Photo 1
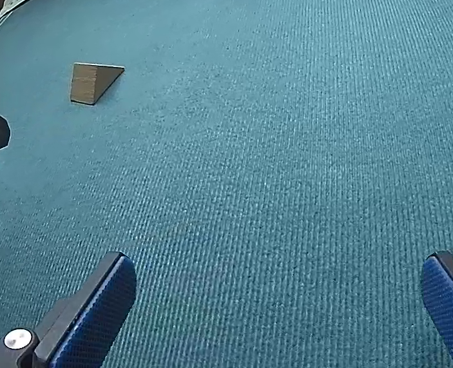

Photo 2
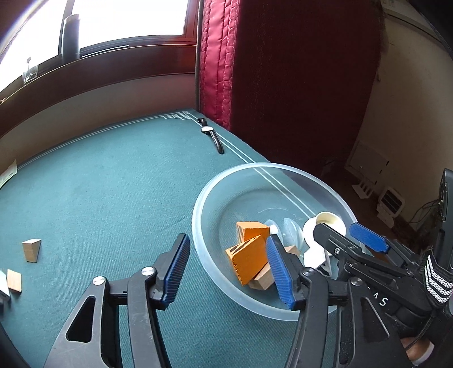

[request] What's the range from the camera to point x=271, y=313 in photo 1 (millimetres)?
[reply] 141 millimeters
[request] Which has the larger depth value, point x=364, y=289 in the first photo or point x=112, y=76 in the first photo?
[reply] point x=112, y=76 in the first photo
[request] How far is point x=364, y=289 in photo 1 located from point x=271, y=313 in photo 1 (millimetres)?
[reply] 35 millimeters
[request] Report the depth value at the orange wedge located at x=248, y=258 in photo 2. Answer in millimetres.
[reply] 152 millimeters
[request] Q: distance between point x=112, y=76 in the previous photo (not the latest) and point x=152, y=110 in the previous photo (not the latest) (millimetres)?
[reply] 59 millimeters
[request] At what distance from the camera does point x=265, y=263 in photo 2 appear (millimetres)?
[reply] 158 millimeters
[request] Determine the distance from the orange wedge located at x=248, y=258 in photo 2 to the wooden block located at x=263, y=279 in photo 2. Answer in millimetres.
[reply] 24 millimeters
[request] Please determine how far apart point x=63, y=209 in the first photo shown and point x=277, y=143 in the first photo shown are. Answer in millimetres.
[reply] 122 millimeters
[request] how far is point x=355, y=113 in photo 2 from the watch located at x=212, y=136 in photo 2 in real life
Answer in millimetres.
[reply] 1300 millimeters
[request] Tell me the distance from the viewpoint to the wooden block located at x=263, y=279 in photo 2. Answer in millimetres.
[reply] 143 millimeters
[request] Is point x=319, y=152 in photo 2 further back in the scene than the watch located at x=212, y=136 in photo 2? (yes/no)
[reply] yes
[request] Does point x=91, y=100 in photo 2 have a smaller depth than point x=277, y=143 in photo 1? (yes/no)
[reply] no
